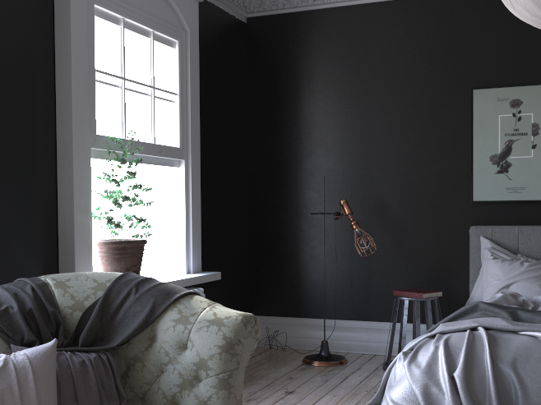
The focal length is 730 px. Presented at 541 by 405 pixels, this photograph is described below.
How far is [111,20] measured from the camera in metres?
5.35

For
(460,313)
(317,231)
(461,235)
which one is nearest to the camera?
(460,313)

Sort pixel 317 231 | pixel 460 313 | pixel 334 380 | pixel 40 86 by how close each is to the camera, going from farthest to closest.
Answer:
pixel 317 231
pixel 334 380
pixel 460 313
pixel 40 86

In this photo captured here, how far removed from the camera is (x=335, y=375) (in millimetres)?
6382

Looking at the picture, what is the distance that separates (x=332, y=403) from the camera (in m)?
5.43

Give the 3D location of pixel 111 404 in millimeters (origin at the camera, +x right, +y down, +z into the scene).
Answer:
(-754, 958, 3403)

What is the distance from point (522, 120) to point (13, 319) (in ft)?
16.7

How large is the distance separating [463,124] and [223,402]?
178 inches

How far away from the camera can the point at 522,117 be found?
22.3 ft

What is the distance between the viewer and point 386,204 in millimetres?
7308

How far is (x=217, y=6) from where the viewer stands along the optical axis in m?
7.21

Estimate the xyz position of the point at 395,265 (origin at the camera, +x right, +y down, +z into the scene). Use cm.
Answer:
(124, 63, 727)

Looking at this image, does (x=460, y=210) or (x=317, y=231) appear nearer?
(x=460, y=210)

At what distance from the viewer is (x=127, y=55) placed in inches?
218

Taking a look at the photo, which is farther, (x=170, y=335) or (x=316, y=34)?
(x=316, y=34)

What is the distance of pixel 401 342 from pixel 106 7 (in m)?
3.71

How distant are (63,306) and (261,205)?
14.2 feet

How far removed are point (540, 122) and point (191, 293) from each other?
14.1 ft

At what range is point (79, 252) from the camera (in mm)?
4835

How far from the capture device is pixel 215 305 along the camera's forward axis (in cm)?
369

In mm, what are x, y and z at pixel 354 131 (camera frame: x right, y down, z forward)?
(852, -721, 7433)

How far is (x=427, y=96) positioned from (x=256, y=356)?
3.06 m

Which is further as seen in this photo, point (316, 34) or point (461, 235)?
point (316, 34)
